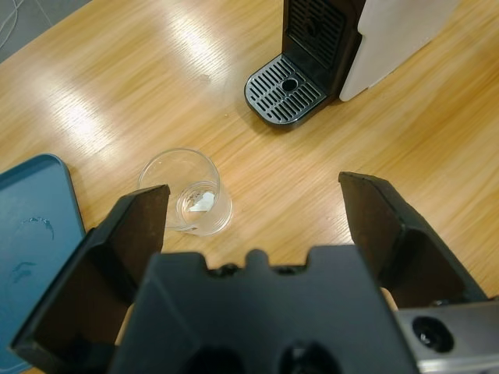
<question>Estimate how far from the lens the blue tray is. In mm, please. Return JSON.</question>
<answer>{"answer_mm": 279}</answer>
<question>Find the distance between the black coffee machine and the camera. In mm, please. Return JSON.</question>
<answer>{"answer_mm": 219}</answer>
